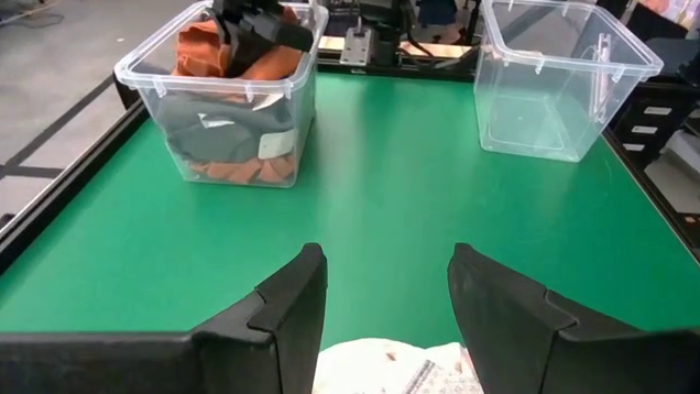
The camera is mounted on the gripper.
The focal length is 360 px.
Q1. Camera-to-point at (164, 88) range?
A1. 341 millimetres.

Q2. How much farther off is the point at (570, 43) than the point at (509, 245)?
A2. 205 millimetres.

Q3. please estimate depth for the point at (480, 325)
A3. 83 millimetres.

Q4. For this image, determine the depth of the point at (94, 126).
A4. 2056 millimetres.

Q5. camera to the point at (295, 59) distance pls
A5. 412 millimetres.

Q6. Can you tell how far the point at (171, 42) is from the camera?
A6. 424 millimetres.

